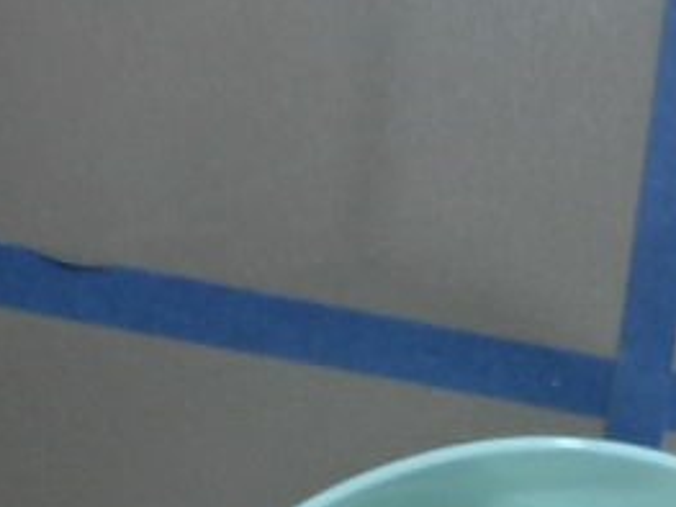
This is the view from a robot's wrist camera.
What's the distance to point [86, 320] from the camera position? Give it in metres. Digits only.
0.176

Taking 0.35 m as the threshold, is point [137, 238] beyond it from the camera? (yes/no)
No

Work out how far point [386, 9] is from the camera's viewpoint. Give it in metres. Digits only.
0.188

Where along the depth axis is point [415, 346], counting from the camera? Give it in metres. Digits only.
0.185

For this image, determine the depth of point [466, 495]. Give it in metres. Digits only.
0.172

Work out how far point [309, 104] is from the camera's viewpoint. Give it in metres. Digits only.
0.185

Taking depth into account, what's the distance between point [137, 238] and point [86, 320]? Give it in metres. Digits only.
0.015

